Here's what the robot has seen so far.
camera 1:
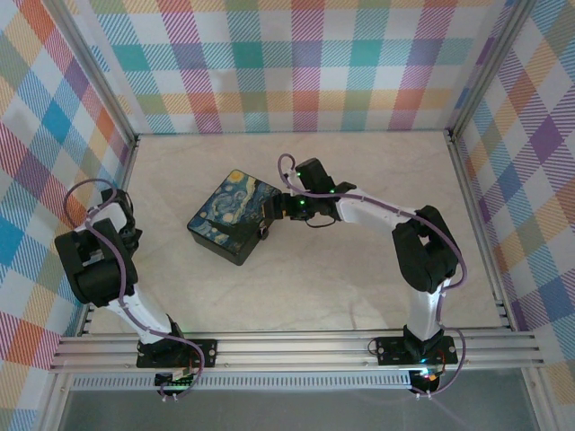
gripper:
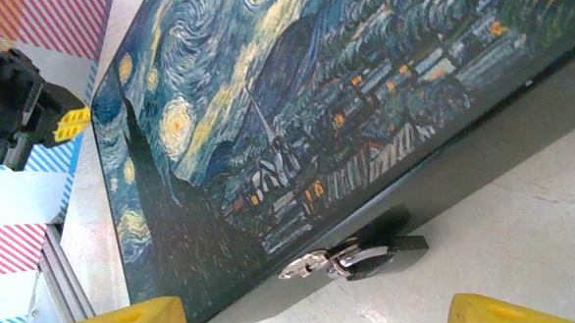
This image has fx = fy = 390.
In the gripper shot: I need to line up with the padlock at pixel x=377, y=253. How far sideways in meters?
right: 0.026 m
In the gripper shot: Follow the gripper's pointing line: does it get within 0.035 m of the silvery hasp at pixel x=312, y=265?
yes
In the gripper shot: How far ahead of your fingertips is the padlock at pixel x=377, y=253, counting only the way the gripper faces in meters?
0.059 m
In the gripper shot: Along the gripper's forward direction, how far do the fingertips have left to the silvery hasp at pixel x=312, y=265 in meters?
0.047 m
